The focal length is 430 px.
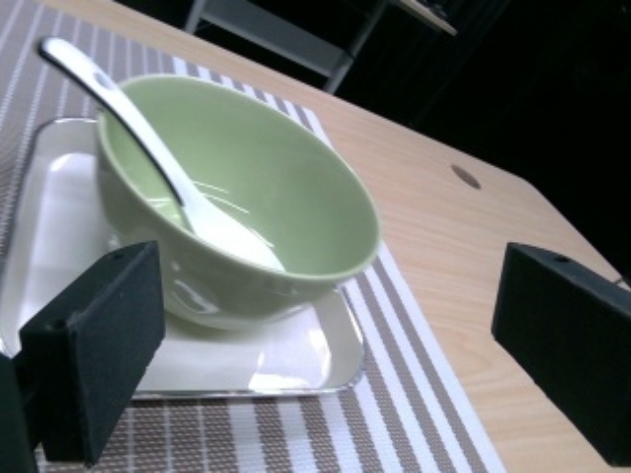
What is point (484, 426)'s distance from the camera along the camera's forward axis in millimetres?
242

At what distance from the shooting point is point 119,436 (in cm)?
13.8

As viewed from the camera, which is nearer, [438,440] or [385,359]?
[438,440]

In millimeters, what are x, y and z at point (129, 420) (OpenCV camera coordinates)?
(-64, 64, 143)

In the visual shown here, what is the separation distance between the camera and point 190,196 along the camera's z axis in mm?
169

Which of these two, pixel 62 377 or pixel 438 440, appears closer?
pixel 62 377

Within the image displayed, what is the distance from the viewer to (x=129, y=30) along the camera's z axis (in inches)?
14.08

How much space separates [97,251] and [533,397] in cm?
28.1

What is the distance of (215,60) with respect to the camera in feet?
1.357

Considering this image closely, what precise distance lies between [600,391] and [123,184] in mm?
124

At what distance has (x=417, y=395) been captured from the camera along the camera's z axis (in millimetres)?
230

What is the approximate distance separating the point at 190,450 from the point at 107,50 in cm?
29.8

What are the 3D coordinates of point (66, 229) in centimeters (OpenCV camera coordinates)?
(-11.0, -0.3, 18.1)

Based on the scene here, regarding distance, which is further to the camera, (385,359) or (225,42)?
(225,42)

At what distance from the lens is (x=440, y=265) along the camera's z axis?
1.168 ft

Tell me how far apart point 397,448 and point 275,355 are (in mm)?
71

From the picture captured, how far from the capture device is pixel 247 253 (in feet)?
0.629

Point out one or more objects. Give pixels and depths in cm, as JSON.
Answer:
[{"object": "green bowl", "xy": [237, 192], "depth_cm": 22.8}, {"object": "white spoon", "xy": [160, 160], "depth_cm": 15.5}, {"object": "white square plate", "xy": [73, 259], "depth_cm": 17.3}]
